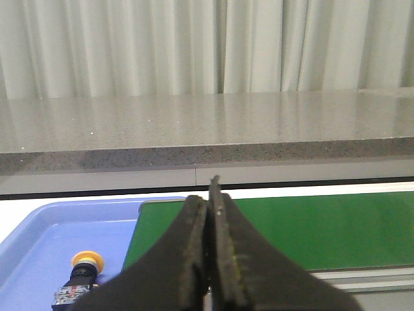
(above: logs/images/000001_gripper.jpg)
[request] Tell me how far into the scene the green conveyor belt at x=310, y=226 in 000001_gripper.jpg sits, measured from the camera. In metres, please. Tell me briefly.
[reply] I'd say 0.378 meters.
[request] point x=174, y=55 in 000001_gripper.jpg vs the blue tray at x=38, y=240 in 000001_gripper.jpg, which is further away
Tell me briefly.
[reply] Looks like point x=174, y=55 in 000001_gripper.jpg.
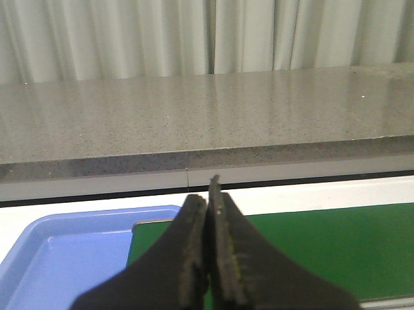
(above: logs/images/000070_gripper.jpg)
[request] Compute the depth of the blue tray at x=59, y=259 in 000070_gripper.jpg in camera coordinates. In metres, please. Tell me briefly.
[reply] Estimated at 0.485 meters.
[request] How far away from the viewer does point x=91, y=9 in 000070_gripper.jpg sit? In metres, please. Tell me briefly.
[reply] It's roughly 1.100 meters from the lens.
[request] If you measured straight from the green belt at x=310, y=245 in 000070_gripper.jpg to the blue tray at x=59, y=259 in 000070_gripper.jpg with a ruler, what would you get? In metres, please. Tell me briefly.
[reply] Straight line: 0.368 meters.
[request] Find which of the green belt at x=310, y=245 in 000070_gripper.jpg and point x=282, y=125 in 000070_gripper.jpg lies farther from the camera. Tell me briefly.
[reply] My answer is point x=282, y=125 in 000070_gripper.jpg.
